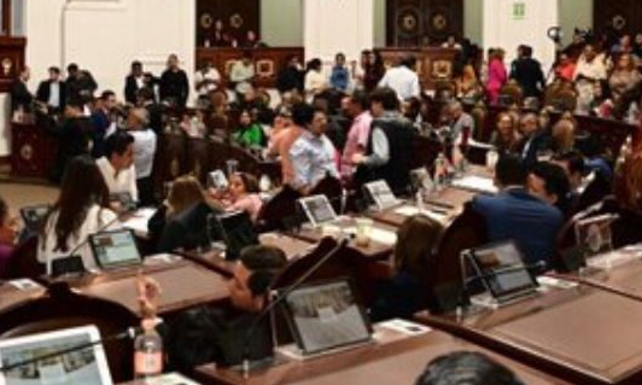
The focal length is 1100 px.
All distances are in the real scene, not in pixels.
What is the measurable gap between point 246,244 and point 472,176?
370 centimetres

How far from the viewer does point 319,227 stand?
6.24 m

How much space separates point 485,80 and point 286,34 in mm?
5744

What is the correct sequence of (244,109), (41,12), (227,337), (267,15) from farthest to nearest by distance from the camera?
(267,15), (41,12), (244,109), (227,337)

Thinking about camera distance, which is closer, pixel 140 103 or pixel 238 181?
pixel 238 181

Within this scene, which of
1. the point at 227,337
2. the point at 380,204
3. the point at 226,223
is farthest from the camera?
the point at 380,204

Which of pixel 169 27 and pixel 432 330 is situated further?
pixel 169 27

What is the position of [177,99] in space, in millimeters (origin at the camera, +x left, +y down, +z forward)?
(2068, -1344, 15808)

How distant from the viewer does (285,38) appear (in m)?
20.8

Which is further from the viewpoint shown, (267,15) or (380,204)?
(267,15)

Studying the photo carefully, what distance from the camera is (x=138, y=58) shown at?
57.7 ft

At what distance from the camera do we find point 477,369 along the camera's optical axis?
184 cm

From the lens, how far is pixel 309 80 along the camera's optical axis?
17867 millimetres

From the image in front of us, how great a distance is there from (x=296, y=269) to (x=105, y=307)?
1169 millimetres

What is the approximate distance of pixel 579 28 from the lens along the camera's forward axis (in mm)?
19349

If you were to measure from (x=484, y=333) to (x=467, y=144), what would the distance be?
8.25m

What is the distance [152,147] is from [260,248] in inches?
274

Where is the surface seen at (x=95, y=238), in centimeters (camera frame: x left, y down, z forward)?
(100, 20, 486)

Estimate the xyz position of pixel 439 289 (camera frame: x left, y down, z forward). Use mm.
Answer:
(-410, 332, 3831)

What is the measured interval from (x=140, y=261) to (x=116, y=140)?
253 centimetres

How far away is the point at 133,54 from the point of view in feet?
56.9

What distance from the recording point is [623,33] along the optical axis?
18982 mm

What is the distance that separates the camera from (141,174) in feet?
36.4
